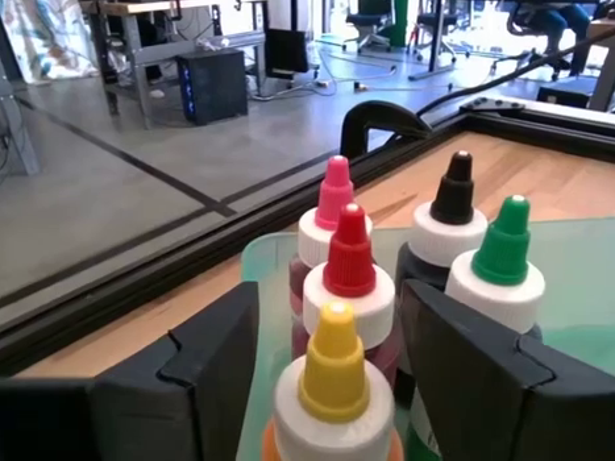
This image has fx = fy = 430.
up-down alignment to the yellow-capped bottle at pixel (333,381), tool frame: Down 3 mm.
